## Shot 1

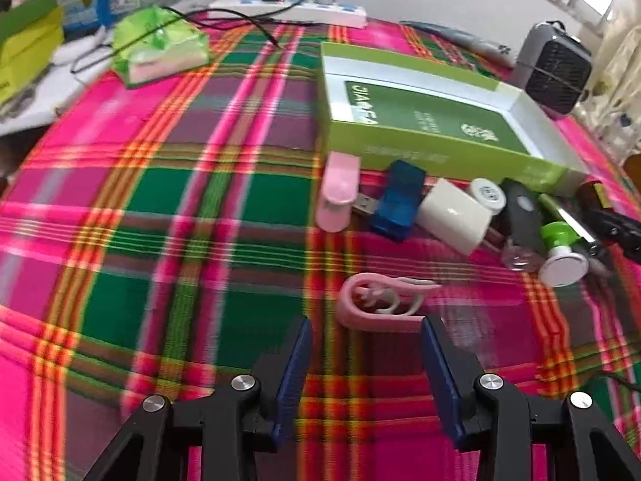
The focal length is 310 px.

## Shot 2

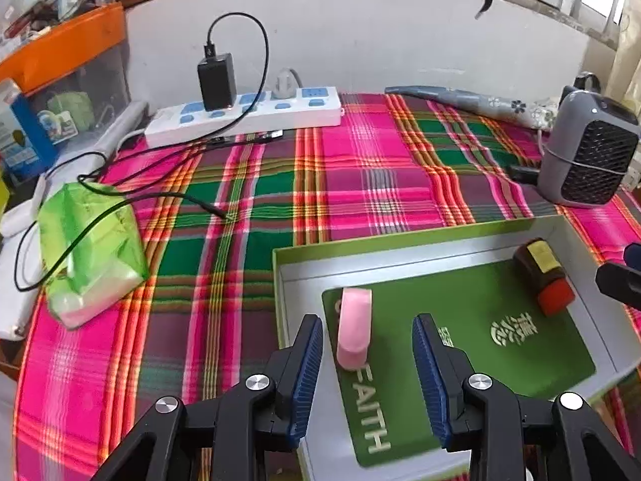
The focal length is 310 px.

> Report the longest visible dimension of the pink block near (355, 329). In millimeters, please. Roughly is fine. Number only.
50
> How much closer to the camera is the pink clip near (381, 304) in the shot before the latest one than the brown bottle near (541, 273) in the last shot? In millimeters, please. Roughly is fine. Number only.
60
